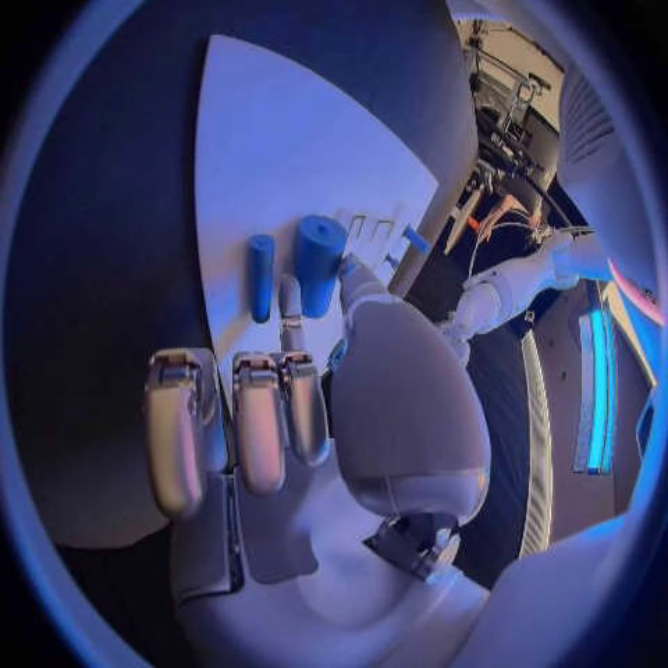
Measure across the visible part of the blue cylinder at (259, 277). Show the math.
Actual size ≈ 5.0 cm
Edges: (256, 322), (262, 236)
Size in the image = √((262 - 256)² + (322 - 236)²) = 86 px
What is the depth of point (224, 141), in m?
0.058
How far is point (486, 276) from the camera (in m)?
0.352
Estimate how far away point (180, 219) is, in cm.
6.5
